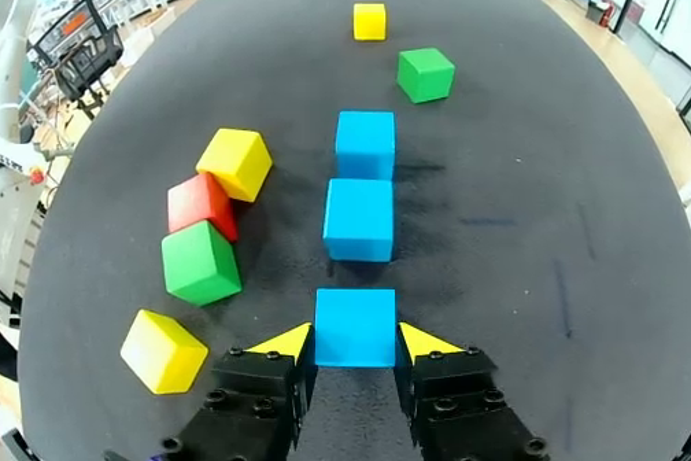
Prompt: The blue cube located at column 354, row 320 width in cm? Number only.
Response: 3.0

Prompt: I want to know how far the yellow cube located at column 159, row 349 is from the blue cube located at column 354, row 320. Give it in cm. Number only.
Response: 9.2

